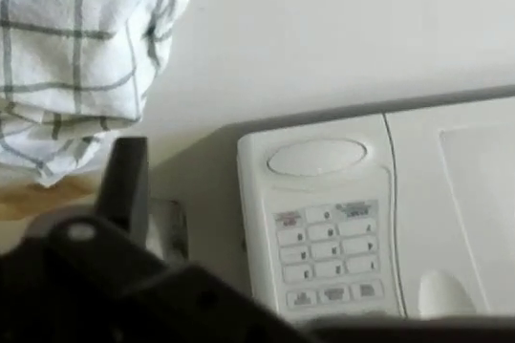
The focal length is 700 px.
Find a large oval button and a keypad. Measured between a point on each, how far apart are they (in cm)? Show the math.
Large oval button: pixel (317, 157), depth ~ 46.3 cm
Keypad: pixel (329, 241), depth ~ 42.9 cm
Difference across the image ~ 4.8 cm
Depth difference = 46.3 - 42.9 = 3.4 cm
Total distance = sqrt(difference across the image**2 + depth difference**2) = sqrt(4.8**2 + 3.4**2) = 5.9 cm
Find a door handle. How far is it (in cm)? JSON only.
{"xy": [447, 295], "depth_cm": 39.7}
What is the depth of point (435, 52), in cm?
45.3
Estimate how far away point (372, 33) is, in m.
0.44
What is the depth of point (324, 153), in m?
0.46
